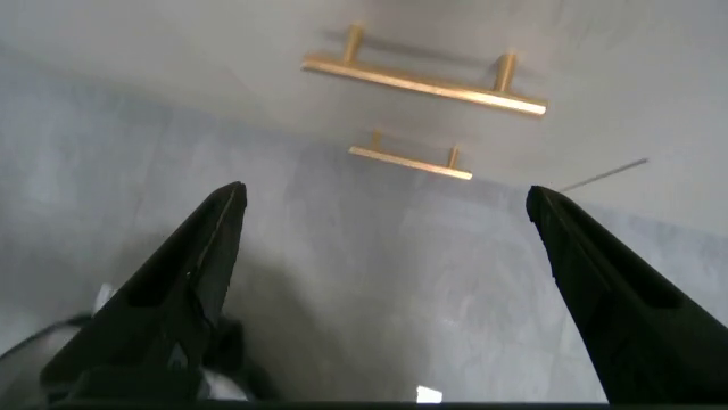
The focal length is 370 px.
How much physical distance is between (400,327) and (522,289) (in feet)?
0.676

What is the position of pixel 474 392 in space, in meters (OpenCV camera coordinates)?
(0.181, 0.300, 0.595)

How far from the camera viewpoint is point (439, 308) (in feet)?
2.009

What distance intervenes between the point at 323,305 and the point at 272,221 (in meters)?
0.171

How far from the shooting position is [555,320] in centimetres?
59.1

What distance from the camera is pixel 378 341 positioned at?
0.626 m

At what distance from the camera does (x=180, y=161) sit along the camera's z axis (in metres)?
0.690

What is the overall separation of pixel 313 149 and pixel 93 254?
45.9 centimetres

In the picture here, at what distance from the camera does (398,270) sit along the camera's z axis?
62.5 centimetres

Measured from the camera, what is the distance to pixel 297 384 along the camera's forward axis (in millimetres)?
642

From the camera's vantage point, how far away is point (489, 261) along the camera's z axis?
60.7 centimetres

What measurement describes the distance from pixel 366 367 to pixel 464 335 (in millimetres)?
172

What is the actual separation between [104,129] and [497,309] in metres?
0.792

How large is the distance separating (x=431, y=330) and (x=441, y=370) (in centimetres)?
6.4

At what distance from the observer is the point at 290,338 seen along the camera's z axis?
64.5 cm

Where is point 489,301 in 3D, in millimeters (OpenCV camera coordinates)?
(207, 156, 603)

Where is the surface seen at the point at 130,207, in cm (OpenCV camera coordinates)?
(-43.2, 0.5, 69.1)

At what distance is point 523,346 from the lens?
592mm
